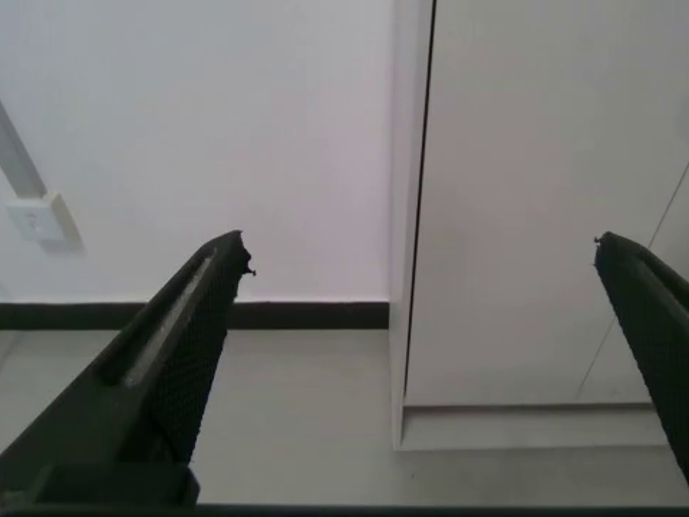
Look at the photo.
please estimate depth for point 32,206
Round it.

79 centimeters.

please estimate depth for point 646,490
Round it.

72 centimeters.

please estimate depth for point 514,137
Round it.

42 centimeters.

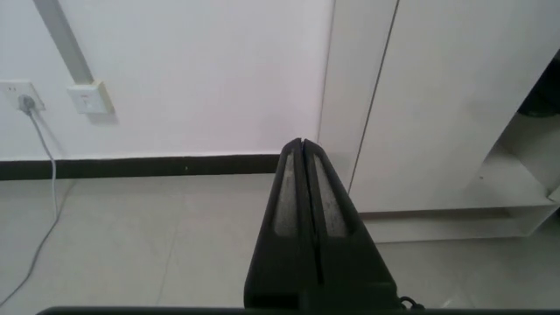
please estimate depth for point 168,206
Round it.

80 centimeters.

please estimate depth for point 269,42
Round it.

66 centimeters.

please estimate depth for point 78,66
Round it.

65 centimeters.

